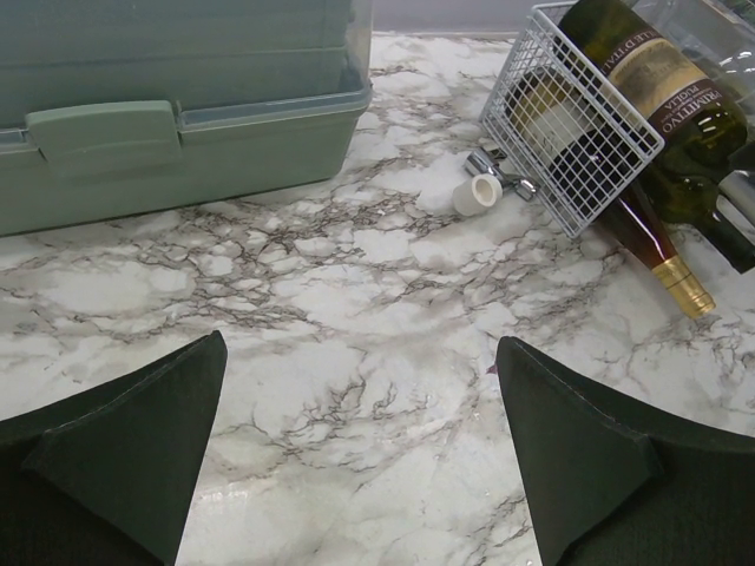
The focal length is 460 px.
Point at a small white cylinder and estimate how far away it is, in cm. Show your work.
Location: (480, 191)
Edges: (455, 208), (498, 183)
Size in pixels = sqrt((498 - 455)**2 + (208 - 183)**2) = 50 px
Actual size ~ 5.3 cm
Depth = focal length * actual size / size in pixels = 460 * 5.3 / 50 = 48.8 cm
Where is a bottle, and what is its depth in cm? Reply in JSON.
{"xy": [701, 124], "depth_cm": 38.8}
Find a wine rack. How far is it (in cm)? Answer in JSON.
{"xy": [544, 52], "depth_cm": 47.5}
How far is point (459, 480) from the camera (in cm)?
37.0
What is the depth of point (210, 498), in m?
0.329
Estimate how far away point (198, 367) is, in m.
0.128
